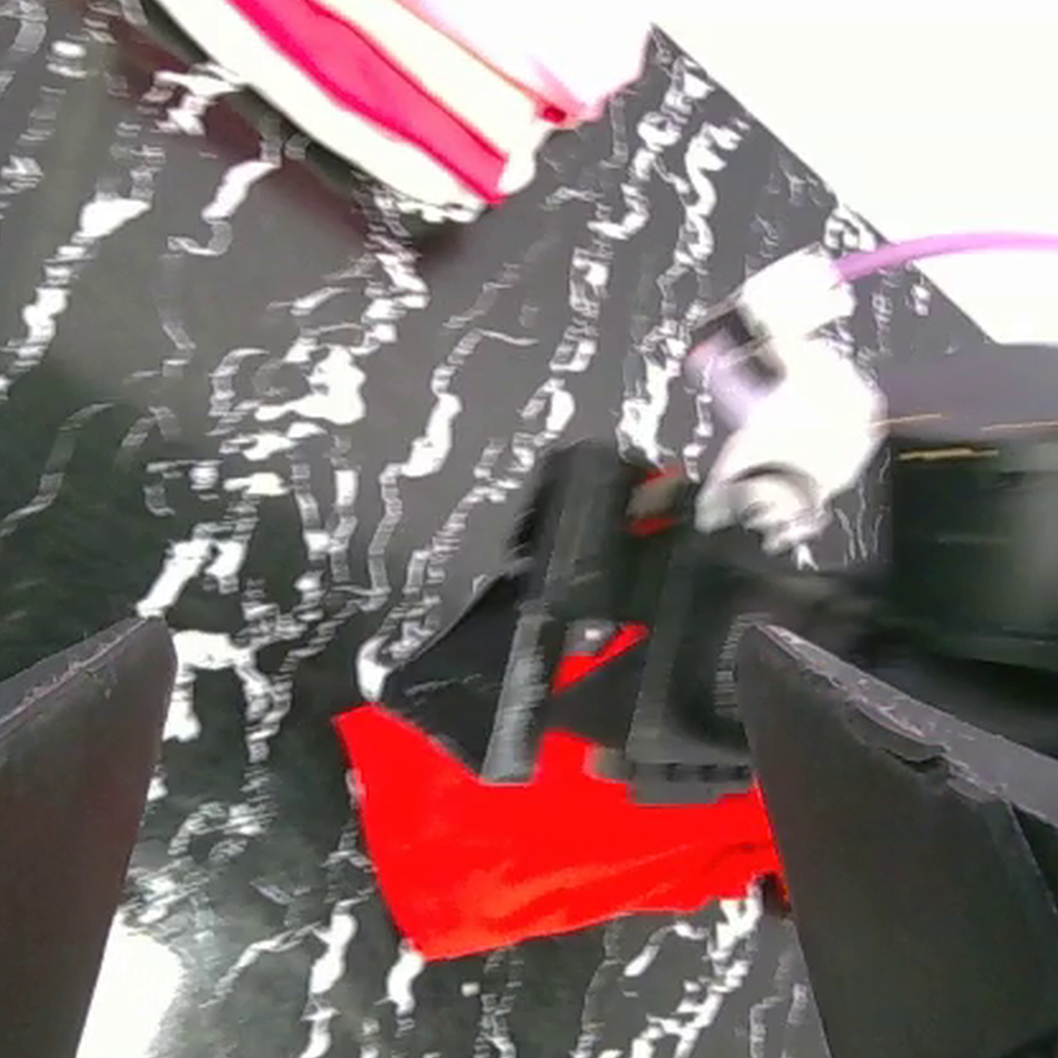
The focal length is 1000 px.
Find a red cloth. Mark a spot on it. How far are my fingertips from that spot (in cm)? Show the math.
Where the fingertips would meet: pixel (453, 657), depth ~ 14.9 cm
Red cloth: pixel (306, 34), depth ~ 47.4 cm
Forward = object depth - fingertip depth = 47.4 - 14.9 = 32.5 cm
Right of the fingertips ~ -7.5 cm
Down from the fingertips ~ -25.7 cm
Total distance = sqrt(forward**2 + right**2 + down**2) = sqrt(32.5**2 + (-7.5)**2 + (-25.7)**2) = 42.1 cm
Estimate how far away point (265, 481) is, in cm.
43.2
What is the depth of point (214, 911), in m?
0.37
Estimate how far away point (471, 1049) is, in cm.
40.2
